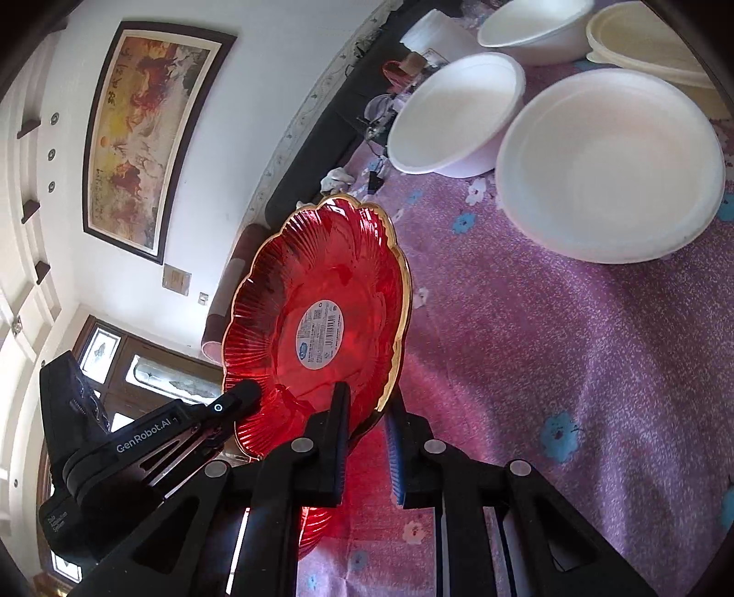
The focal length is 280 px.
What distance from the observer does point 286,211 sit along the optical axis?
157.4 cm

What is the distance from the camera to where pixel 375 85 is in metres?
1.022

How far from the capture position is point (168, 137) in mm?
1228

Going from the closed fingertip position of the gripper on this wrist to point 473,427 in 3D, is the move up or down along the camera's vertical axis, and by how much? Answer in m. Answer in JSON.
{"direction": "down", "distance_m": 0.029}

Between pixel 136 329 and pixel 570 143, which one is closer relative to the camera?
pixel 570 143

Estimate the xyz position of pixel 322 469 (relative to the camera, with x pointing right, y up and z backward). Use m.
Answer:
(-0.011, -0.044, -0.072)

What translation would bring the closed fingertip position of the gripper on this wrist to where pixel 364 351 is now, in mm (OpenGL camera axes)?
(0, 19, -16)

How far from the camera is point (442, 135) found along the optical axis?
22.8 cm

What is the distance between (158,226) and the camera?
5.670 ft

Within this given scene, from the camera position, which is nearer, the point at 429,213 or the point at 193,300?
the point at 429,213

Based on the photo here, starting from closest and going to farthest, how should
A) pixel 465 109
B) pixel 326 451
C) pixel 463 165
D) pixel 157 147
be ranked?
pixel 326 451
pixel 463 165
pixel 465 109
pixel 157 147

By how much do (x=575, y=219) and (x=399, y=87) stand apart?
1098 mm

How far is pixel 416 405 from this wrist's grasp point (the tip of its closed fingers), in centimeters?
8.3

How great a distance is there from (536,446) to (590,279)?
0.091m

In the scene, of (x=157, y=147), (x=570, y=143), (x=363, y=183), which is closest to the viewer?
(x=570, y=143)

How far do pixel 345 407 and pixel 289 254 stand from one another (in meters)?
0.127

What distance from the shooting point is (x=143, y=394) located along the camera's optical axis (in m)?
2.317

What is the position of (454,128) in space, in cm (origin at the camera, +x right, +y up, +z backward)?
(9.2, 18.8, -22.5)

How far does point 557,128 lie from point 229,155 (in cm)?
190.5

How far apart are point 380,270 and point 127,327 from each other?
3.819m

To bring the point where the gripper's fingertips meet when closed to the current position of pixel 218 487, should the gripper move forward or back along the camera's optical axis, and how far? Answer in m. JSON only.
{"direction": "back", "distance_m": 0.072}

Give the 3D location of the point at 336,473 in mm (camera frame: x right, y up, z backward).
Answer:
(-7, -44, -71)

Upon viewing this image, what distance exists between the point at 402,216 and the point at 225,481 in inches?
12.18

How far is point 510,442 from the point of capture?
0.125 m

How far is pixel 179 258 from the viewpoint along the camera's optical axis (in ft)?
6.609

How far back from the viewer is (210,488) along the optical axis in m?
0.056

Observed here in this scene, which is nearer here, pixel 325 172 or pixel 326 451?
pixel 326 451
